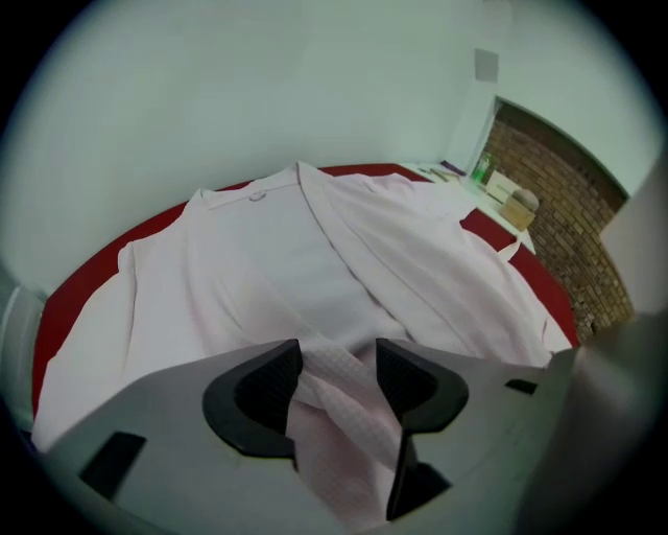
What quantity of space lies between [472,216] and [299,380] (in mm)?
489

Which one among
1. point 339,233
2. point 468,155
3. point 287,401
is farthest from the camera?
point 468,155

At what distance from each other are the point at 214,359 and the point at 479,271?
275 mm

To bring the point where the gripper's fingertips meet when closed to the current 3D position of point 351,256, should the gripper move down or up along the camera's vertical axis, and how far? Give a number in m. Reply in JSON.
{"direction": "up", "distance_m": 0.062}

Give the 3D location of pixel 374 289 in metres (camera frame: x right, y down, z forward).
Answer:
(0.032, 0.022, 0.137)

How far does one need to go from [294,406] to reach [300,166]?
34.6 centimetres

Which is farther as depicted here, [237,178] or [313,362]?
[237,178]

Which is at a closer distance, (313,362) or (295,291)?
(313,362)

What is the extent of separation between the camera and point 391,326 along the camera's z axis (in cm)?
11.2

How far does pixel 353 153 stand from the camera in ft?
1.388

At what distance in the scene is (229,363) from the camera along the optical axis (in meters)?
0.055

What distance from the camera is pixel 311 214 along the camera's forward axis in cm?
21.7

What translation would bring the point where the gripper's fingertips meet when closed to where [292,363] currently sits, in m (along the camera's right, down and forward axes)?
(-0.034, 0.003, -0.030)

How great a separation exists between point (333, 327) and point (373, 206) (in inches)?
7.81

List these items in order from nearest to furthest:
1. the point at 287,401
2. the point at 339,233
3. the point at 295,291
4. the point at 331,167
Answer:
the point at 287,401 → the point at 295,291 → the point at 339,233 → the point at 331,167

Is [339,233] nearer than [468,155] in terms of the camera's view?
Yes

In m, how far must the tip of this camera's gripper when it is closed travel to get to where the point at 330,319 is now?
0.019

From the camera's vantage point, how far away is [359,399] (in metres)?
0.082

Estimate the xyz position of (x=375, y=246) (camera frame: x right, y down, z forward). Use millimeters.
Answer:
(43, -22, 181)

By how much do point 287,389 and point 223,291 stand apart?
0.097 m

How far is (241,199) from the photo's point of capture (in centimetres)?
23.0

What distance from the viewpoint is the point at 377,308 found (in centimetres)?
12.2

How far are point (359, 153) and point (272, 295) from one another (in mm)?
507

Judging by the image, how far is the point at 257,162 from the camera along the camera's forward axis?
0.285 meters

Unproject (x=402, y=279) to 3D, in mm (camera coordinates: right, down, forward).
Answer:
(63, 15, 149)

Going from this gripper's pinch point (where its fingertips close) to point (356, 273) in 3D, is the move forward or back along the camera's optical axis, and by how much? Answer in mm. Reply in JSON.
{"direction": "forward", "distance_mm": 42}

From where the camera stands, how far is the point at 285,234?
7.22 inches
